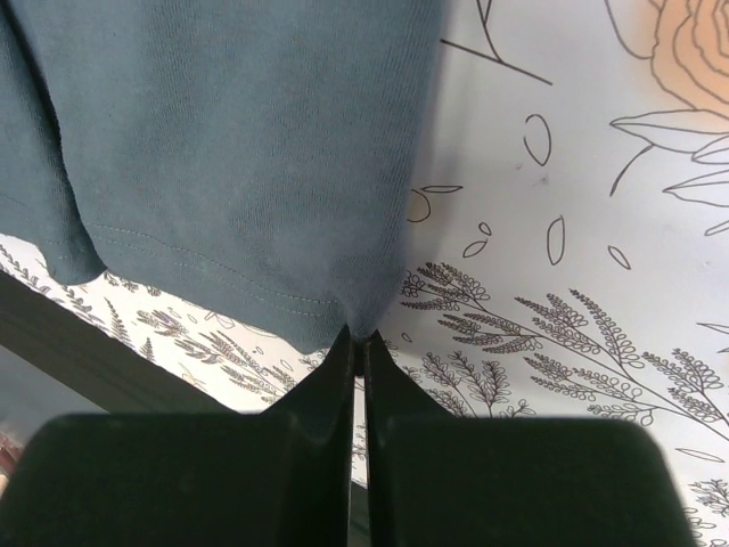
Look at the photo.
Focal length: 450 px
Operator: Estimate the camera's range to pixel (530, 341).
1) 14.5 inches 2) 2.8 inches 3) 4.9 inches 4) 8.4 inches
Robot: 3
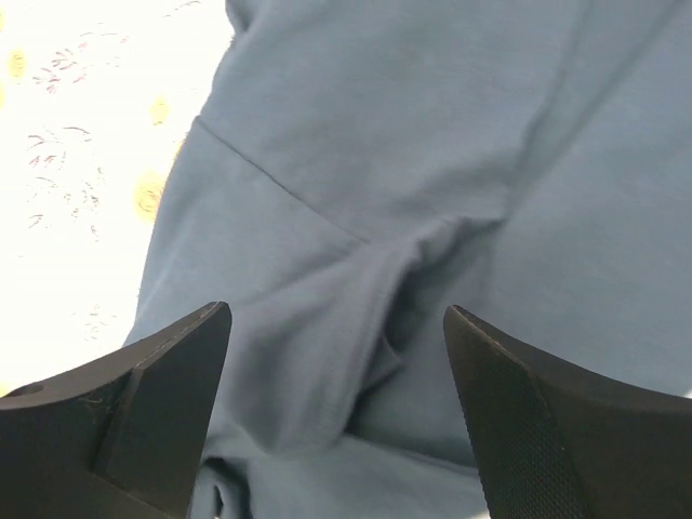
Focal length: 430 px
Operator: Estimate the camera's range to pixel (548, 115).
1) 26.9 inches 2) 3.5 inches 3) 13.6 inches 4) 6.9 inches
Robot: 4
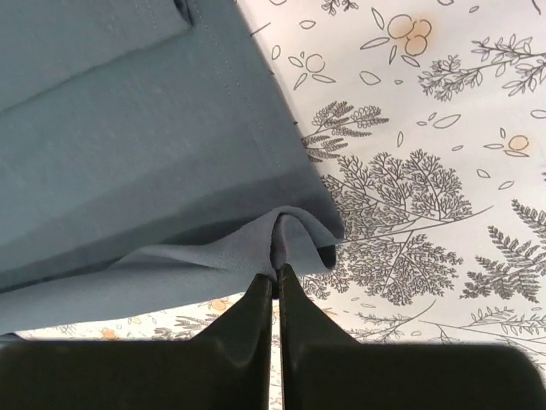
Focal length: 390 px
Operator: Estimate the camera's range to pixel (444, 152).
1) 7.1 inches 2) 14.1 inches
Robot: 1
